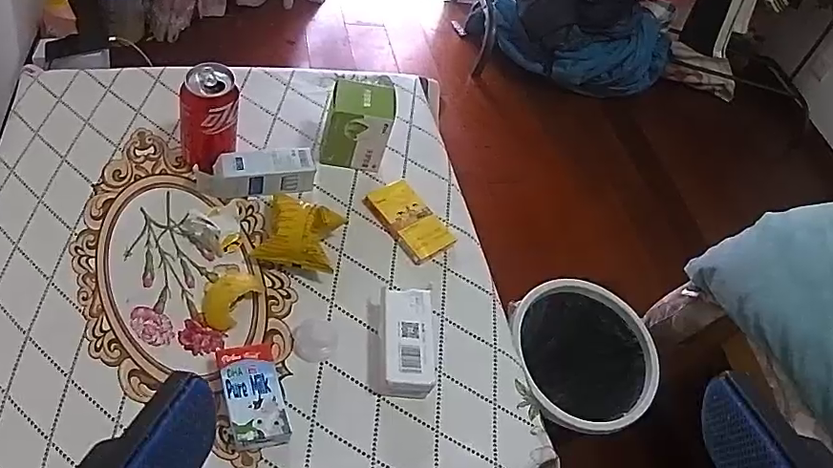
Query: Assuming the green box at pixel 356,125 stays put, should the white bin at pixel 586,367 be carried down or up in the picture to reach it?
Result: up
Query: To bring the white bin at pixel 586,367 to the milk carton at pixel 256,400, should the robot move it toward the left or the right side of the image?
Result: left
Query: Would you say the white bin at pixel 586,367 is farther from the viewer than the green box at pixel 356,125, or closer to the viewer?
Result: farther
